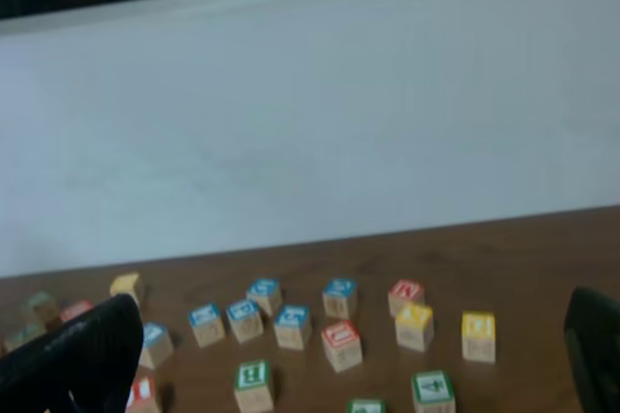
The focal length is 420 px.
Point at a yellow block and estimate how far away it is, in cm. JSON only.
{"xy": [479, 322], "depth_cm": 40.3}
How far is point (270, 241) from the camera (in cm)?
66.2
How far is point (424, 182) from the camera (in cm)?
63.0
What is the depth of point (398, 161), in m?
0.618
